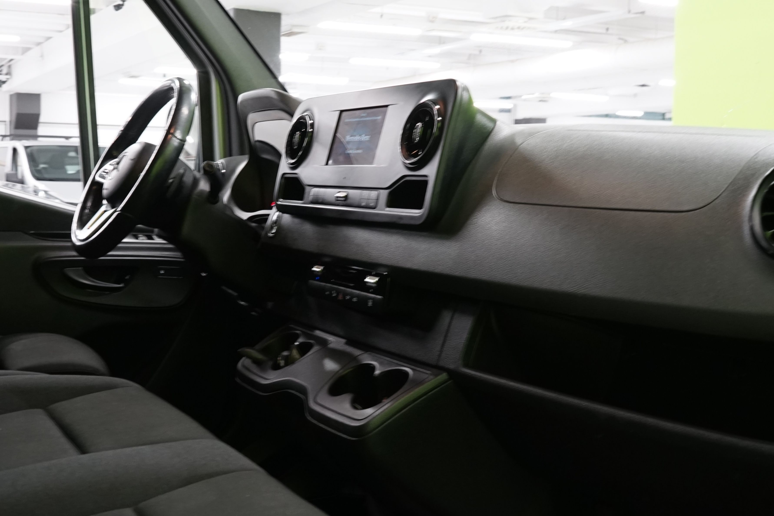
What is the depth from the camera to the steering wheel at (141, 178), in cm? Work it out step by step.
Opposite edges: (192, 87), (77, 251)
Actual size across the line of sight ≈ 38.4 cm
Size in the image = √((192 - 77)² + (251 - 87)²) = 200 px
Focal length ≈ 1010 px
Distance = focal length · actual size / size in the image = 1010 · 38.4 / 200 = 193.9 cm
